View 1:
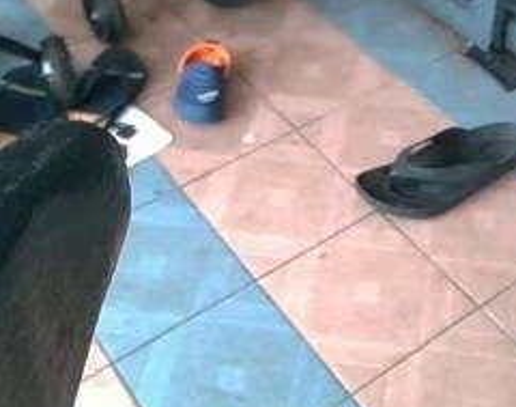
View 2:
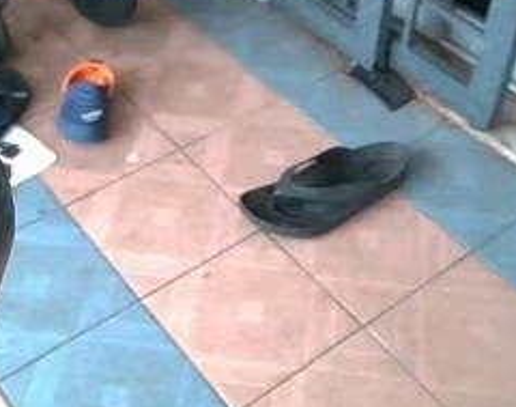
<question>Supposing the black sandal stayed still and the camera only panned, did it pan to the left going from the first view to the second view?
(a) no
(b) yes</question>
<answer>a</answer>
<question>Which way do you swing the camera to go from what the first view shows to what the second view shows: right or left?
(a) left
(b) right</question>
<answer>b</answer>
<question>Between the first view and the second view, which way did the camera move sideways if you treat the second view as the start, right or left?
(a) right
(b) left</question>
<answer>b</answer>
